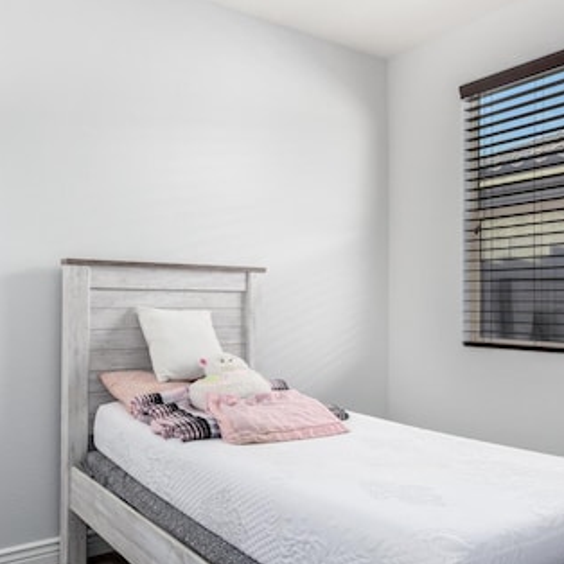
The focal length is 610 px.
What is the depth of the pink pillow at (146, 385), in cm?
244.5
